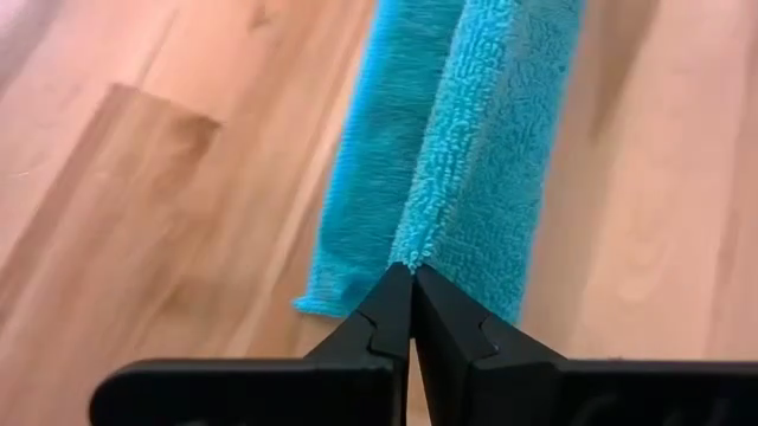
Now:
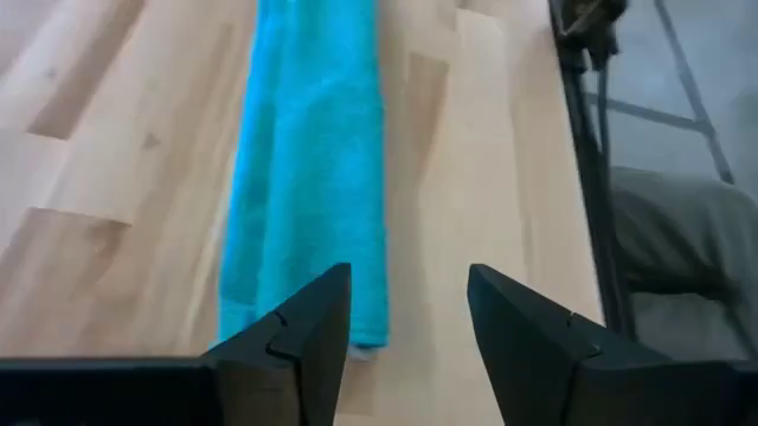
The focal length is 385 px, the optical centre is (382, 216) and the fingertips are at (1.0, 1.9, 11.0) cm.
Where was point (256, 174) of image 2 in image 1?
[386, 91]
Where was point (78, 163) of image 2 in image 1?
[172, 35]
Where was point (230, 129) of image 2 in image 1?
[358, 21]
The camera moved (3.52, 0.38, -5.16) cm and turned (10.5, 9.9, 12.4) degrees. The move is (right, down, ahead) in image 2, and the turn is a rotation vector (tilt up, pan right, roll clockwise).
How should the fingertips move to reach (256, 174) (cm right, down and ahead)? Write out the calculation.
Match in image 1: (386, 91)
Lens distortion: small
Without the rotation = (386, 91) rotated by (-10.5, -9.9, -12.4) degrees = (301, 173)
Disparity in x = 301 - 256 = 45 px
Pixels from centre = 301 - 382 = -81 px
Depth = (focal length * move right - pixels from centre * move ahead) / disparity = (385 * 3.52 - (-81) * (-5.16)) / 45 = (1355.2 - 417.96) / 45 = 937.24 / 45 = 20.8 cm
Right of the camera = (x - centre x) * depth / focal length = (256 - 382) * 20.8 / 385 = -6.8 cm
Down from the camera = (y - centre y) * depth / focal length = (174 - 216) * 20.8 / 385 = -2.3 cm
Offset = (right, down, depth) - fingertips = (-6.8, -2.3, 20.8) - (1.0, 1.9, 11.0) = (-7.8, -4.2, 9.8) cm
Is that point where the fingertips would close? no
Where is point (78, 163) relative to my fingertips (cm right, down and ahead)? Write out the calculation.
Match in image 1: (172, 35)
Lens distortion: small, but the shift is too small to rely on once the turn is undone
Depth by eye: about 20.1 cm
Right of the camera: about -16.1 cm
Down from the camera: about -2.8 cm
Offset = (right, down, depth) - fingertips = (-16.1, -2.8, 20.1) - (1.0, 1.9, 11.0) = (-17.1, -4.7, 9.1) cm
Is that point where the fingertips would close? no
